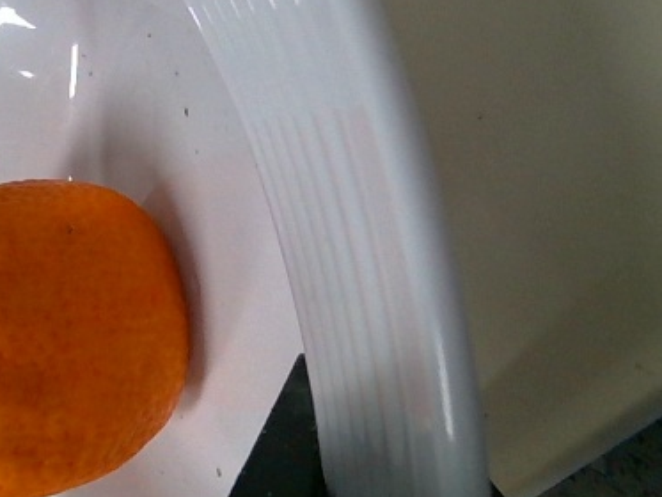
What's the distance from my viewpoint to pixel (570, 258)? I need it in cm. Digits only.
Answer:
10.1
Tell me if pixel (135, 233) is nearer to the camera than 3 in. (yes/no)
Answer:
No.
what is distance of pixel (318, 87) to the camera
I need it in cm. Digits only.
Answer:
6.0
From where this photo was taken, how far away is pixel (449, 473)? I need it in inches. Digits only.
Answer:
2.3
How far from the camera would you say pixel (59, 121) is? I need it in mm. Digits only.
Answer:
188
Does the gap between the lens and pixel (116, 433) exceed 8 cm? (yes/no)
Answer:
Yes.
